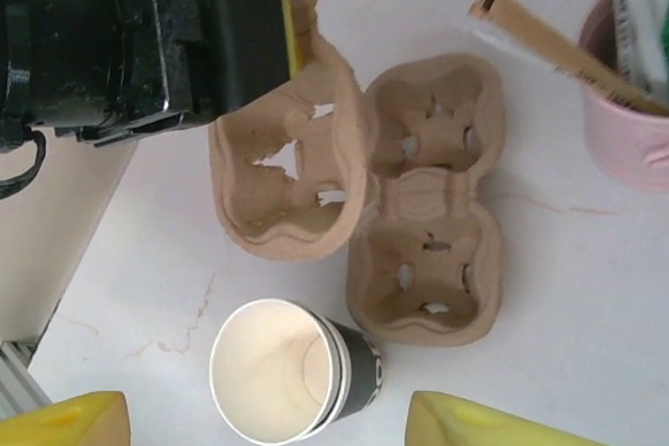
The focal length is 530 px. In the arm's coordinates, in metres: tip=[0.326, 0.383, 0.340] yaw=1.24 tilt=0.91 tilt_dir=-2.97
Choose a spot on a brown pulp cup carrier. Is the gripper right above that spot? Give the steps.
Brown pulp cup carrier: at (426, 243)
Spot straight below the gripper: (514, 399)
Gap right in the picture ≈ -0.048 m
Gap up in the picture ≈ 0.115 m
Picture right, in the arm's axes = (cos(yaw), sin(yaw)) = (cos(1.24), sin(1.24)) = (0.325, 0.946)
Picture up, in the arm's axes = (-sin(yaw), cos(yaw)) = (-0.946, 0.325)
Move = gap right * picture right + gap up * picture up = -0.048 * (0.325, 0.946) + 0.115 * (-0.946, 0.325) = (-0.124, -0.008) m
New position = tip + move = (0.326, 0.383) + (-0.124, -0.008) = (0.202, 0.375) m
Distance to move = sqrt((-0.124)^2 + (-0.008)^2) = 0.124 m
Lined up (within 0.02 m)? 0.124 >= 0.02, so no
